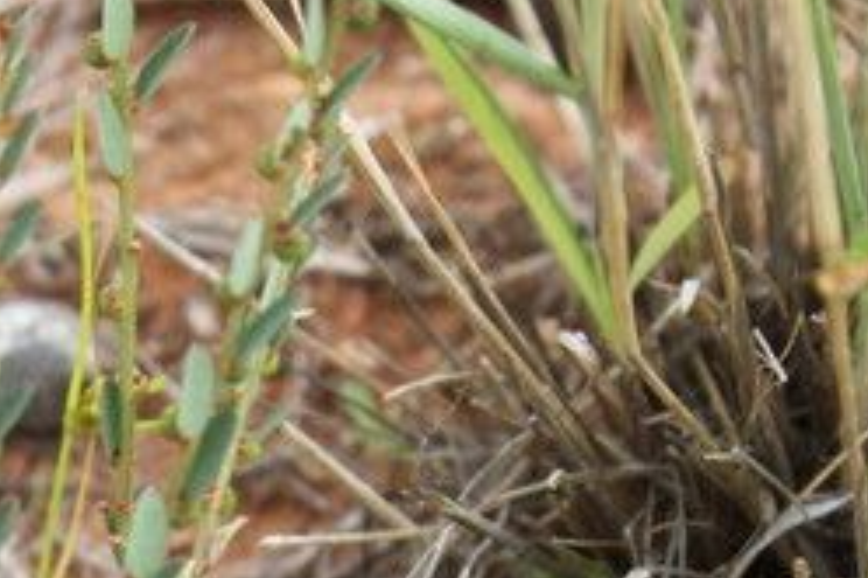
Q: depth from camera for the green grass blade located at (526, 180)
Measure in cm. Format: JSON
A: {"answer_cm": 57.3}
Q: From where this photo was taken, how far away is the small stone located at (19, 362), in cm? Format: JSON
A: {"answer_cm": 67.1}
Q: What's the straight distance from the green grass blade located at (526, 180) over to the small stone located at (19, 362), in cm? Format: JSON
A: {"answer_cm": 12.4}
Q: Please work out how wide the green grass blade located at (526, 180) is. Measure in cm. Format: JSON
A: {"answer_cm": 0.6}
